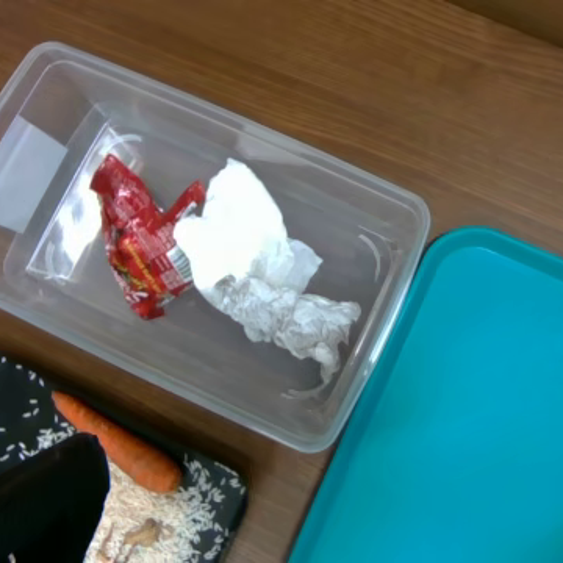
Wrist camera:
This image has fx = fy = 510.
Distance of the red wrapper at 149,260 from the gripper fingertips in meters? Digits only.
0.356
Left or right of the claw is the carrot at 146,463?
left
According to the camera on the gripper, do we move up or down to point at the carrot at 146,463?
down
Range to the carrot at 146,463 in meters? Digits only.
0.398
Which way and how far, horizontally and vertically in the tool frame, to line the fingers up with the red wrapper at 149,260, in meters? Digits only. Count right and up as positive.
[-0.163, -0.091]
